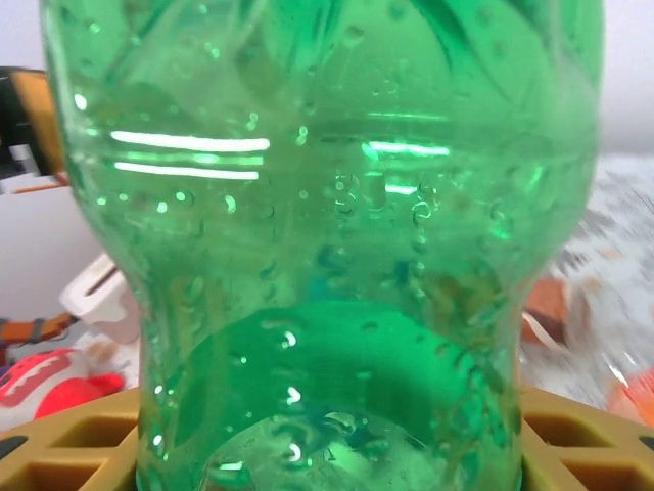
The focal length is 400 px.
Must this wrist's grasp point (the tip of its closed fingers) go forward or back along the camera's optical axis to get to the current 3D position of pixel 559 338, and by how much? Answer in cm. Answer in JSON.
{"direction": "forward", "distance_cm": 22.4}

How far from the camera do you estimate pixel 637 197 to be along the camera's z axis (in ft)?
1.421

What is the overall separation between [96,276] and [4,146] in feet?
1.416

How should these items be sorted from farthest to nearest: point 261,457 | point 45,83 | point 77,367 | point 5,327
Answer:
point 5,327, point 77,367, point 45,83, point 261,457

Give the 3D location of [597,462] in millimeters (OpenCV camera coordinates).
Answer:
(44, 36, 65)

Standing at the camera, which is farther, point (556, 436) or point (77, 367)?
point (77, 367)

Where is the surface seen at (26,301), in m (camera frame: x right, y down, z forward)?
(-0.519, 0.097, 0.685)

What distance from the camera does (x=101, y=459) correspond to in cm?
6.7

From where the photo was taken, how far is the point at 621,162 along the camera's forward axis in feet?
1.564

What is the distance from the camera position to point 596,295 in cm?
37.8

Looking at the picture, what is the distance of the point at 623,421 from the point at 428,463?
5.2cm

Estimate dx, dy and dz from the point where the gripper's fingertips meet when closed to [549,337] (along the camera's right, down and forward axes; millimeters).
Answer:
(178, 40, 229)

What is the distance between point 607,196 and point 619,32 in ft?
0.602

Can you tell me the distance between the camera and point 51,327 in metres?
0.722

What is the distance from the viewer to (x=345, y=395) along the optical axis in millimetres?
44

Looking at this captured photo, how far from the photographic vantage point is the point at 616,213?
1.413 ft

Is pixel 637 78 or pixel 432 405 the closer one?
pixel 432 405

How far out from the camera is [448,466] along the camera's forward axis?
0.042 metres

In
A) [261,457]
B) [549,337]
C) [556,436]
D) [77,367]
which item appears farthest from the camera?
[77,367]

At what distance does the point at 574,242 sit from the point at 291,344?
46.6 centimetres

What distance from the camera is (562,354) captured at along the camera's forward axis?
353 millimetres

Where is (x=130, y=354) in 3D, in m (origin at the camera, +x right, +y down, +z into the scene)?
(-0.297, 0.165, 0.600)

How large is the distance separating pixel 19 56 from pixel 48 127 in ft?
1.768

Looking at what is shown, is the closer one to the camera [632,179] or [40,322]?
[632,179]

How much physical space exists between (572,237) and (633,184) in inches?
3.95

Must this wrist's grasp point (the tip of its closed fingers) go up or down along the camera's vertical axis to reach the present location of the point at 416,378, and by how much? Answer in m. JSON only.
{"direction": "up", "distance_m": 0.019}

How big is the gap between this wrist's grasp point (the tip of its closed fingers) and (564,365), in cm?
33.3
